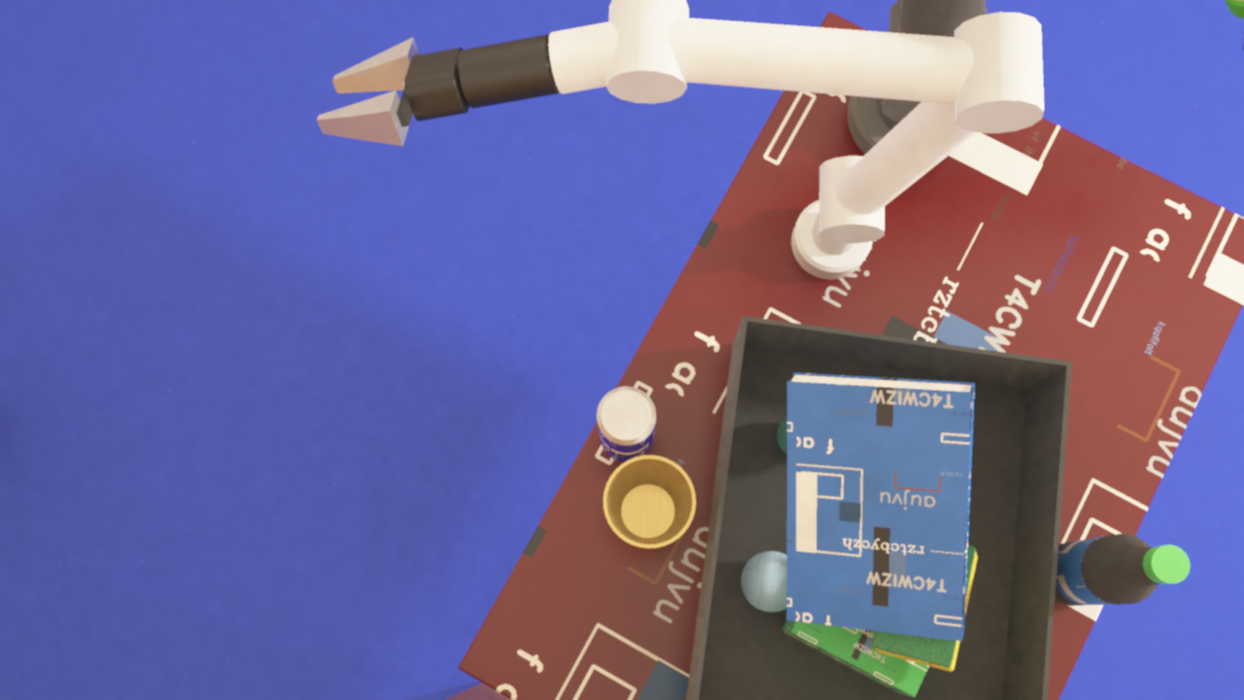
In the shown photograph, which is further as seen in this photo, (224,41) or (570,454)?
(224,41)

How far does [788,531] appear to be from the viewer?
1.090 m

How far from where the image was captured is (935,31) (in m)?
1.052

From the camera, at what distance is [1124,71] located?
200.4 centimetres

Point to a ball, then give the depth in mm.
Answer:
(766,580), 1155 mm

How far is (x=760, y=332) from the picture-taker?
1.180 metres

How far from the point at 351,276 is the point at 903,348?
104.3 centimetres

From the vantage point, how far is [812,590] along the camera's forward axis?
3.598ft

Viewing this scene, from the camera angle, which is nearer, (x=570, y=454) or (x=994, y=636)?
(x=994, y=636)

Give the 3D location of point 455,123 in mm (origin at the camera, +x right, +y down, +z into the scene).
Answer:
(-266, -360, 1993)

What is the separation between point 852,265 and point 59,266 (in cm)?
131.1

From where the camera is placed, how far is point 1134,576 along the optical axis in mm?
1023

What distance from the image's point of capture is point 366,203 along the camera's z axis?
1966mm

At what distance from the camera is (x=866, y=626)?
1.089 m

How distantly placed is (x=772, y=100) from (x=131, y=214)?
1027 millimetres

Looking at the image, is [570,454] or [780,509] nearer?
[780,509]

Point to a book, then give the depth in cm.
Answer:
[879,503], 105.8 cm

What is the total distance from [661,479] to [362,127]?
17.90 inches

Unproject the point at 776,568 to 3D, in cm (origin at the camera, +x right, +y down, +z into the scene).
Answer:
(14.3, 20.2, 115.8)
